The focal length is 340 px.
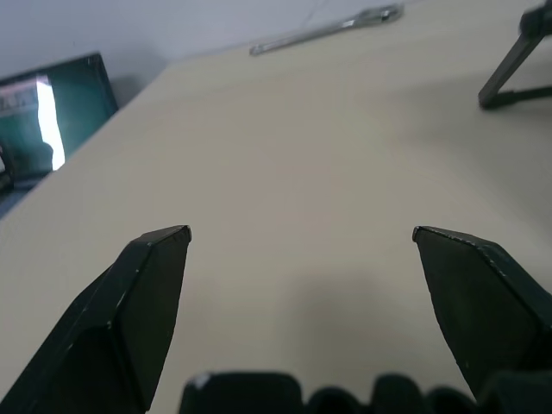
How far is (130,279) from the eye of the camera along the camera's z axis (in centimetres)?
6.6

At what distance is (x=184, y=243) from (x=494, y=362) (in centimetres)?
8.1

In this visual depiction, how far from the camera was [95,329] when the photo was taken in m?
0.058

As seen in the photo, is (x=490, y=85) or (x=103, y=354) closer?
(x=103, y=354)

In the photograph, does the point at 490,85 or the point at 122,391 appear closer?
the point at 122,391

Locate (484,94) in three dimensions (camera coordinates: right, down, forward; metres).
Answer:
(0.152, -0.084, 0.246)

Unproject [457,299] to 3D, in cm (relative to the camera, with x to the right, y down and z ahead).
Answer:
(4.3, 2.2, 8.1)

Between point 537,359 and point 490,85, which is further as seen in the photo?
point 490,85

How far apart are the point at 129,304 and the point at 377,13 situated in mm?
625

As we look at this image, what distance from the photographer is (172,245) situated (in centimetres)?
8.7

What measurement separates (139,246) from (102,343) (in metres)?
0.023

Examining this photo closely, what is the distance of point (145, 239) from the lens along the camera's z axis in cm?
8.0

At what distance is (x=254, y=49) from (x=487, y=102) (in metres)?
0.441

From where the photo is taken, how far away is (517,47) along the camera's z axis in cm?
21.4

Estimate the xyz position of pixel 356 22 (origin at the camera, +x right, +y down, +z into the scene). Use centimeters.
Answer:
(13.3, -30.6, 55.5)

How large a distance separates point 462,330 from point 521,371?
0.054 feet

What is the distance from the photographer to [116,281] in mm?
66

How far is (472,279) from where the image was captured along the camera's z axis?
0.246 ft

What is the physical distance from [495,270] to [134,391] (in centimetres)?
7.6

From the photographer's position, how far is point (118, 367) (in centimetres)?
6.2

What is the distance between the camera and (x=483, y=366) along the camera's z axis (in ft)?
0.235
